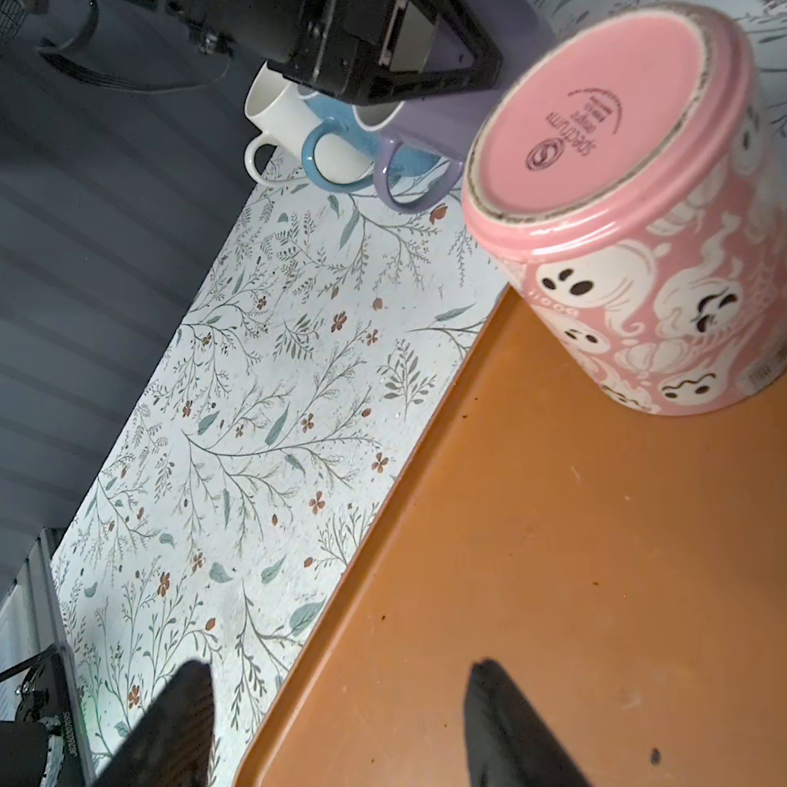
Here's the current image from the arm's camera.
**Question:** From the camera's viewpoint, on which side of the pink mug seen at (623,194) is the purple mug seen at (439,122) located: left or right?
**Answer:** left

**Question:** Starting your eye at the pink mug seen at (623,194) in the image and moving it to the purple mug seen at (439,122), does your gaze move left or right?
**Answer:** left

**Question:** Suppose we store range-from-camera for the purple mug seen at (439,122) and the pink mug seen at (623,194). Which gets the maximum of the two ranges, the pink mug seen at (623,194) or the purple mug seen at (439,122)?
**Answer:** the purple mug

